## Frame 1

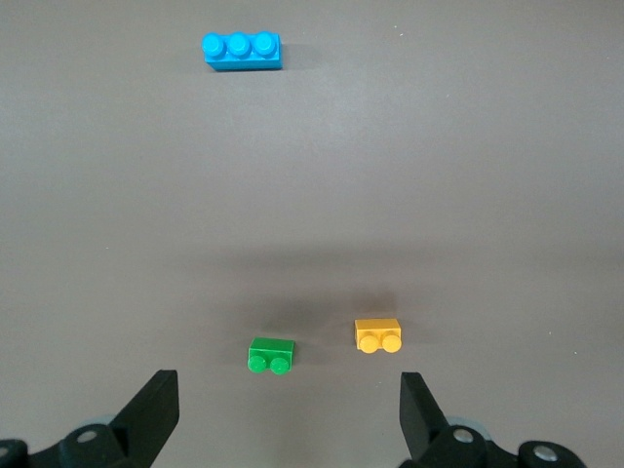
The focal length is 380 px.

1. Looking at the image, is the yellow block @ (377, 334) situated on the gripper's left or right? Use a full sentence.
The side of the gripper that the yellow block @ (377, 334) is on is the right.
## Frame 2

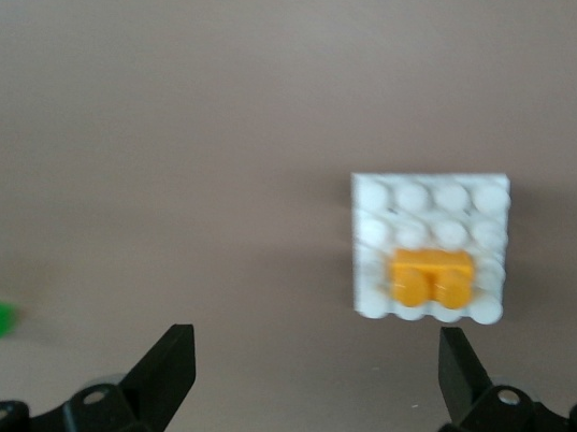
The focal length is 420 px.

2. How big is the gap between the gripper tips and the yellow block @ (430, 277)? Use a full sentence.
From the fingertips, the distance to the yellow block @ (430, 277) comes to 17.7 centimeters.
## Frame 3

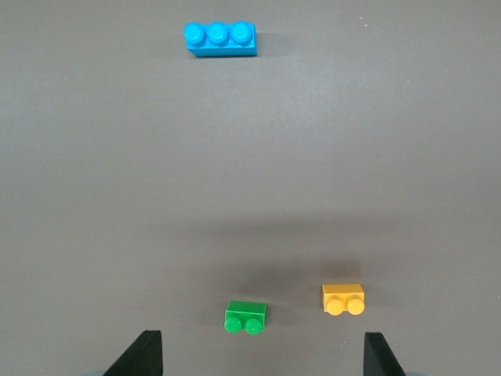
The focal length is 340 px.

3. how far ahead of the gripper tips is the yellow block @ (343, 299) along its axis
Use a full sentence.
The along-axis distance from the fingertips to the yellow block @ (343, 299) works out to 35.7 centimeters.
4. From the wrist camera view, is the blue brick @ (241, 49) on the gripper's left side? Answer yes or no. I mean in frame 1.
yes
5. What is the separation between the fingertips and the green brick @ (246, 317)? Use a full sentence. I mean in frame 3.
Distance from the claw tips to the green brick @ (246, 317) is estimated at 38.8 centimeters.
